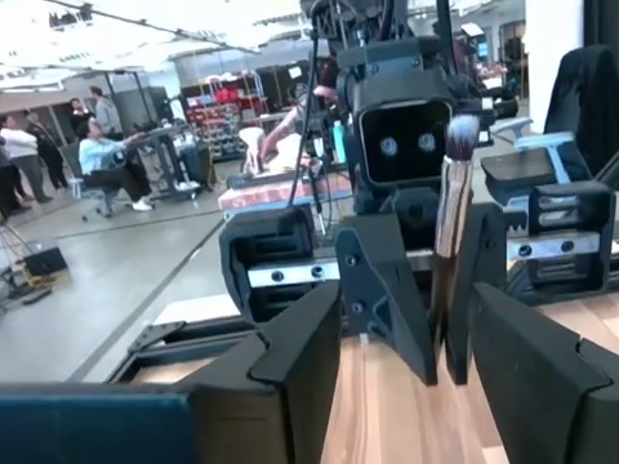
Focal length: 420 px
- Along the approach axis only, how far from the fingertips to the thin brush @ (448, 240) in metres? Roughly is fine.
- Something like 0.04m.
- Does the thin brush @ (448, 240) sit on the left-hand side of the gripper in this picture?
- No.
